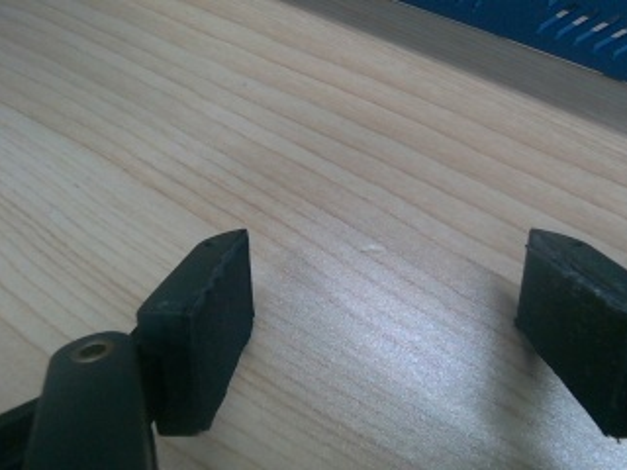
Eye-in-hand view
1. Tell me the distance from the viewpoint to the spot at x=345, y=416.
The spot at x=345, y=416 sits about 96 mm away.
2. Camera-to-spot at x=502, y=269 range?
Estimated at 109 mm.
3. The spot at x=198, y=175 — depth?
Its depth is about 133 mm.
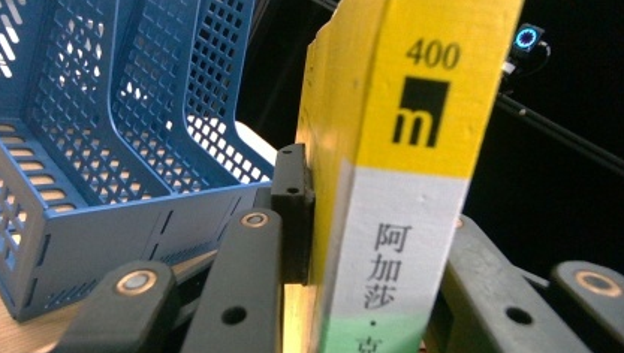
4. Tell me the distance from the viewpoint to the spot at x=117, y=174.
The spot at x=117, y=174 sits about 286 mm away.
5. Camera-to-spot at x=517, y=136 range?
Estimated at 1129 mm.
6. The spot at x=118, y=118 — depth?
Its depth is about 418 mm.
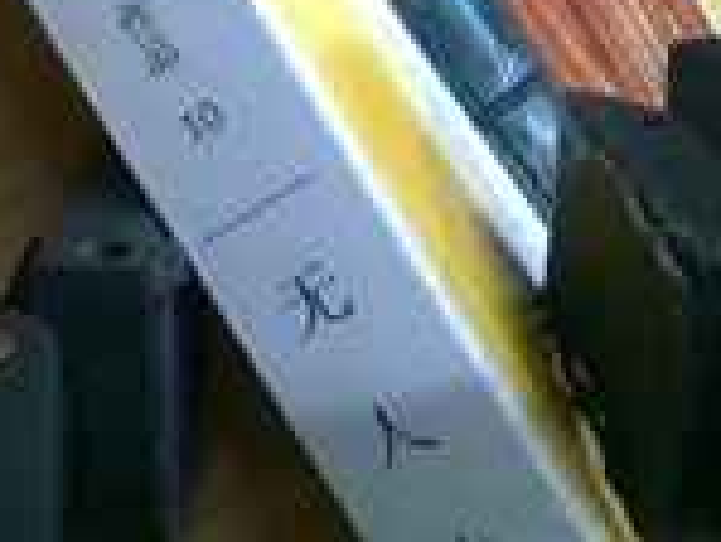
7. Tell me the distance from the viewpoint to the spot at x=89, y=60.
The spot at x=89, y=60 sits about 85 mm away.
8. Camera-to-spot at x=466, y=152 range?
Estimated at 118 mm.
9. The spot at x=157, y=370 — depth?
Its depth is about 80 mm.
